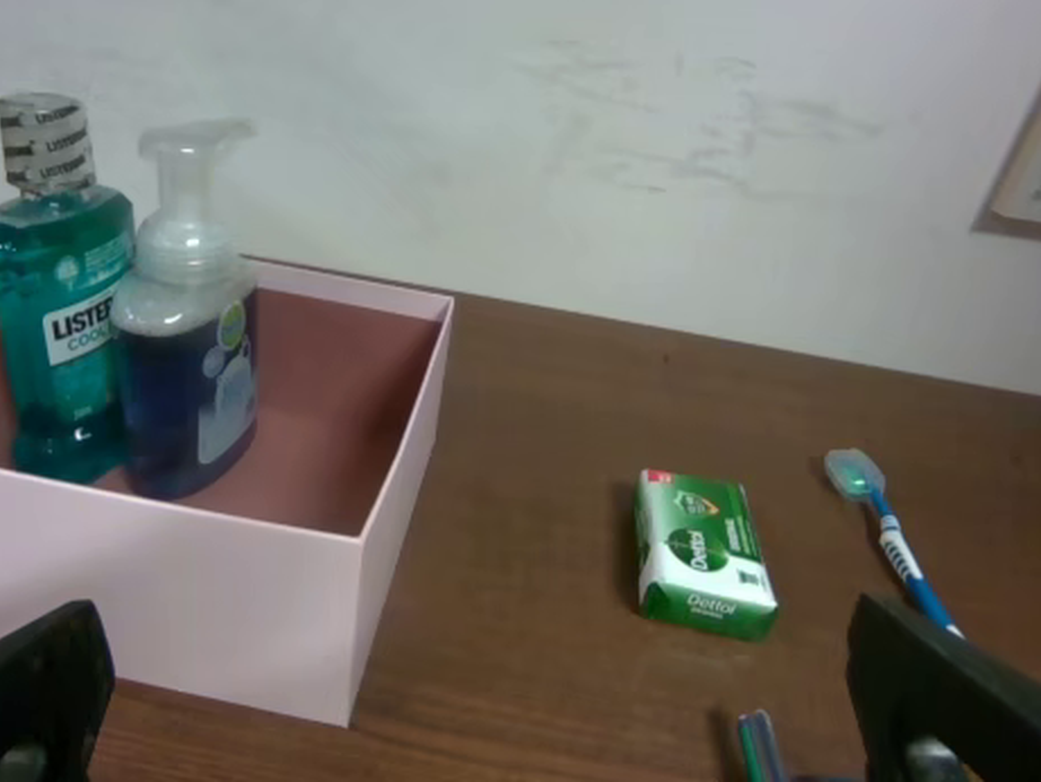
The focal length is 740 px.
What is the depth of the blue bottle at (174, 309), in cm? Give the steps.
True size ≈ 6.4 cm
Edges: (114, 309), (256, 309)
Size in the image = 256 − 114 = 142 px
Distance from the camera = focal length × true size ÷ size in the image = 740 × 6.4 ÷ 142 = 33.4 cm
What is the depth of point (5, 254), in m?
0.283
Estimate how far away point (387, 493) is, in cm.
24.5
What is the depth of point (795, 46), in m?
0.514
